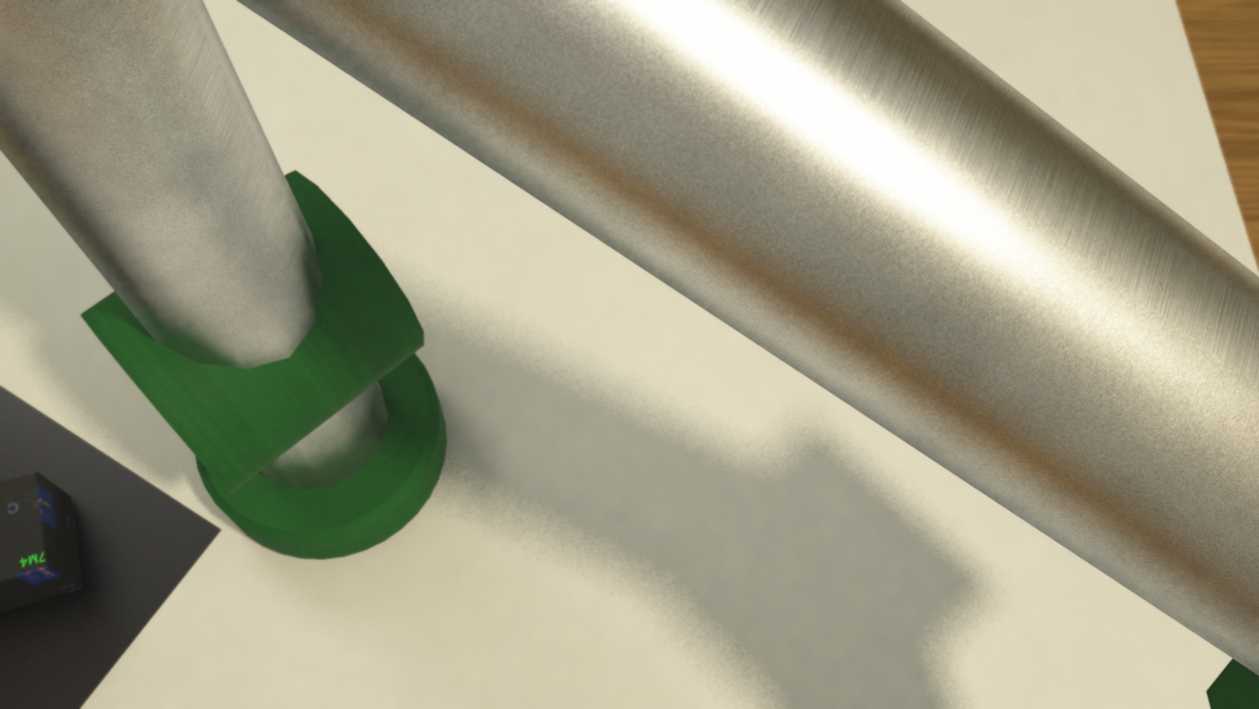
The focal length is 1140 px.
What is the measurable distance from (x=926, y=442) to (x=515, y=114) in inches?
3.88

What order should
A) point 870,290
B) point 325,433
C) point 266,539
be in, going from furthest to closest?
point 266,539, point 325,433, point 870,290

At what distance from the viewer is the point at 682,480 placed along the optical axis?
1.807 ft

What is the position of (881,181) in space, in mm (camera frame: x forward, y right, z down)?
(183, 40, -28)

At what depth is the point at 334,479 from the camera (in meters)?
0.505

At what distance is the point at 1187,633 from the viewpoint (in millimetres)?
524

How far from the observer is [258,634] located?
0.516 meters

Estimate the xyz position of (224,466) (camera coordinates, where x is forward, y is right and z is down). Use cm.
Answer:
(40.6, -14.4, 4.0)

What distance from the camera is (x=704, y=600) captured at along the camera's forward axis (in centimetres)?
52.6

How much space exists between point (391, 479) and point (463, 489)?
0.045 meters

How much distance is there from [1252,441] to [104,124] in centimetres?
26.2

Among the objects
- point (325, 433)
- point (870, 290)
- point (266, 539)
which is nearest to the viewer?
point (870, 290)

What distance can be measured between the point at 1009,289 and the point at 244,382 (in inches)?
11.32

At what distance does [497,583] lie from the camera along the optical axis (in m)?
0.528

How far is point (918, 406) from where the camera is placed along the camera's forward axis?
205mm

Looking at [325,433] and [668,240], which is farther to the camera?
[325,433]

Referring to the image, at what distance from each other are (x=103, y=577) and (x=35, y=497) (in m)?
0.050

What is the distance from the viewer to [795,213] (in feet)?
0.604

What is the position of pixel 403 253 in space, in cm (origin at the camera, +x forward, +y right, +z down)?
(60.2, -11.9, -5.3)

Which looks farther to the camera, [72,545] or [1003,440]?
[72,545]

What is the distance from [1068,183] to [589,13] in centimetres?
8.7

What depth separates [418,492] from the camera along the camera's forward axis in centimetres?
52.3
